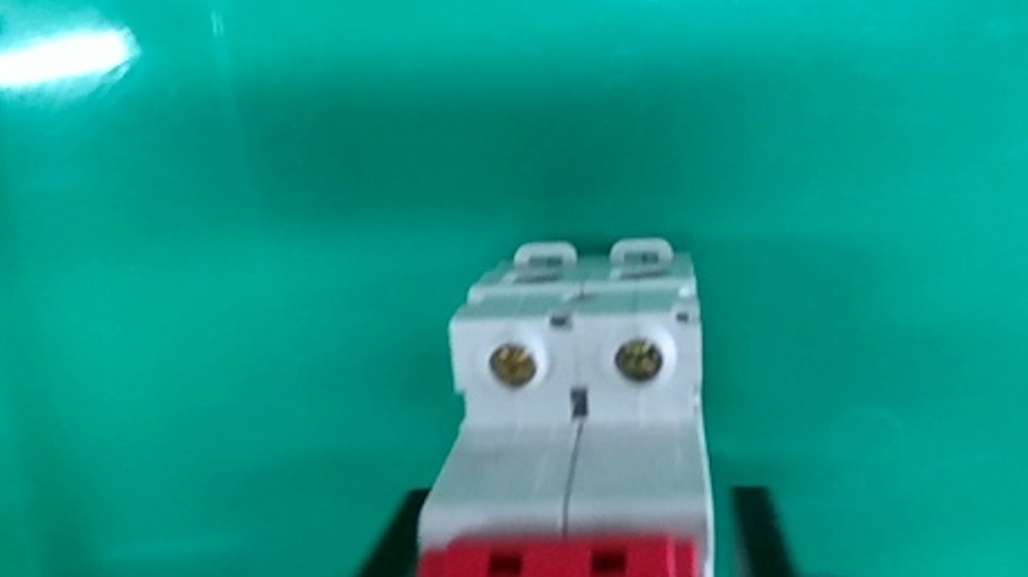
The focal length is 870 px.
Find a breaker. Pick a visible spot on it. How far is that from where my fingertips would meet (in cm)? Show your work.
Where the fingertips would meet: pixel (588, 528), depth ≈ 16.4 cm
Breaker: pixel (566, 521), depth ≈ 10.8 cm
Ahead = object depth − fingertip depth = 10.8 − 16.4 = -5.6 cm
Right of the fingertips ≈ 0.1 cm
Down from the fingertips ≈ -2.1 cm
Straight-line distance = √(ahead² + right² + down²) = √((-5.6)² + 0.1² + (-2.1)²) = 6.0 cm
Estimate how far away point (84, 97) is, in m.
0.159
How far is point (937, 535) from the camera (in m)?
0.175
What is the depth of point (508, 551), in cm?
10.6
